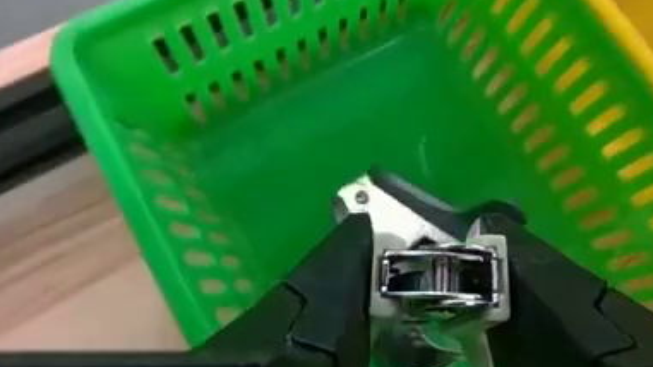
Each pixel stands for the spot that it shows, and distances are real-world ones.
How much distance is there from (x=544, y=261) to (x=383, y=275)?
0.081ft

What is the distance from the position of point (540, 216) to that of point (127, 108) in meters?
0.119

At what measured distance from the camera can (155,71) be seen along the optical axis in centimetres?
13.7

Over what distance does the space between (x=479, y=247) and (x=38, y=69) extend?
14.0 centimetres

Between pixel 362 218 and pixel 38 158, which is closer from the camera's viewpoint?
pixel 362 218

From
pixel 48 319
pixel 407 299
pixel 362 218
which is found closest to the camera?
pixel 407 299

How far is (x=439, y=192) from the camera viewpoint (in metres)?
0.166

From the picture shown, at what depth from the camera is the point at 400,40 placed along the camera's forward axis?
0.177m

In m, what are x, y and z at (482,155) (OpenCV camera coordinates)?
(0.049, -0.009, 0.169)

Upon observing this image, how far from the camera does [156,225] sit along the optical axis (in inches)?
4.34

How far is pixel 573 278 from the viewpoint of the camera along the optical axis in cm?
7.5

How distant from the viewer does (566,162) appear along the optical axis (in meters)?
0.155

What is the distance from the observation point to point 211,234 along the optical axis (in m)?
0.147

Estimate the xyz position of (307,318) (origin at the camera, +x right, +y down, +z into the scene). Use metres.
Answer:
(-0.002, 0.016, 0.067)

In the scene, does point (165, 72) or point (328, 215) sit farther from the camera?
point (328, 215)

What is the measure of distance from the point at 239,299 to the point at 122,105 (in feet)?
0.177

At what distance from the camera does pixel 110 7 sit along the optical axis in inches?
4.72

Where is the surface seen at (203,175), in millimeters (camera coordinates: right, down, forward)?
(-36, -2, 167)

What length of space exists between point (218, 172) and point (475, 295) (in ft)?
0.334

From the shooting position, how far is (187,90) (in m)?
0.150

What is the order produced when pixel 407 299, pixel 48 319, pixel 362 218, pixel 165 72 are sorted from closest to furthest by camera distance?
1. pixel 407 299
2. pixel 362 218
3. pixel 165 72
4. pixel 48 319

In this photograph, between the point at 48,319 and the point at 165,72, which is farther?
the point at 48,319

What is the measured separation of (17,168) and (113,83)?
0.183 feet
